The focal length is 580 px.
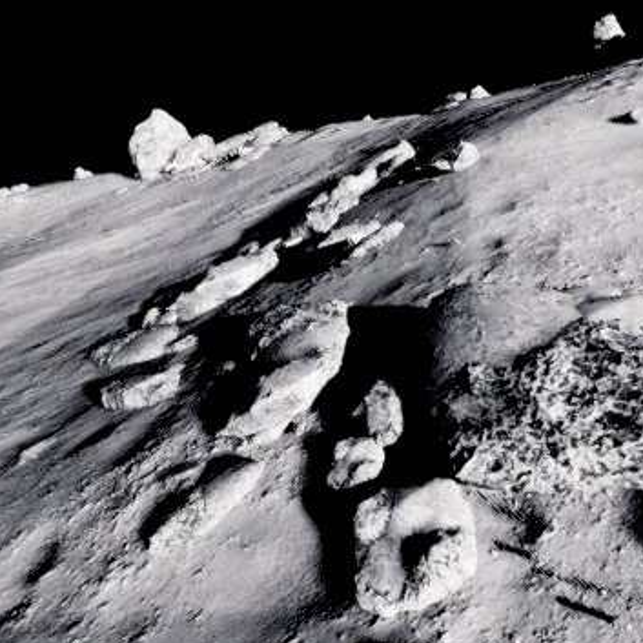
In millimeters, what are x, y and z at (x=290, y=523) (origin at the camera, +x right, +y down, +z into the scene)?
(-245, 1633, 4568)

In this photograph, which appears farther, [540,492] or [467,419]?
[467,419]

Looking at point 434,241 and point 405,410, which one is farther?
point 434,241

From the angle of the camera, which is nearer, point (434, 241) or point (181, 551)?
point (181, 551)

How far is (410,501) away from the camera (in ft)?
13.0

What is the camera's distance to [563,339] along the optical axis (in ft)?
13.9

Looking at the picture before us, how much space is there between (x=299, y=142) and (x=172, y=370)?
1924 centimetres

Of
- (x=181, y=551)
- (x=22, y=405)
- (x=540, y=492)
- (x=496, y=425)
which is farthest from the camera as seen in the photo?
(x=22, y=405)

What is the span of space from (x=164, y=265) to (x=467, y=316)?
12098mm

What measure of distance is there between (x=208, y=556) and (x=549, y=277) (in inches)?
179

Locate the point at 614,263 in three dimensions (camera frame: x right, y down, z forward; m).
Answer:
(3.29, -0.64, 6.40)

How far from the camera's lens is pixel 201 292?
9813 mm

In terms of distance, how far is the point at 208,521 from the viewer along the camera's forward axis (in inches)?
185

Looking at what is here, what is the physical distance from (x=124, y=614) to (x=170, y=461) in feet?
5.28

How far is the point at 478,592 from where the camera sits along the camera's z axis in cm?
356

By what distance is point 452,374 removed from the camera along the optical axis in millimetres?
4578

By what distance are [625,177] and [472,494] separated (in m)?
6.53

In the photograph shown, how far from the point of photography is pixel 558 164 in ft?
32.2

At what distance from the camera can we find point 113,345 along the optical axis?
387 inches

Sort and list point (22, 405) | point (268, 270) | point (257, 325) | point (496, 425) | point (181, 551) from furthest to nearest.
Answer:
point (268, 270), point (22, 405), point (257, 325), point (181, 551), point (496, 425)

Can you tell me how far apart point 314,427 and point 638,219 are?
16.5ft

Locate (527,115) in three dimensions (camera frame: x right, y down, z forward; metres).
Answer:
(4.56, -4.48, 13.03)

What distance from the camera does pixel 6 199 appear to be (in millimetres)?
34693
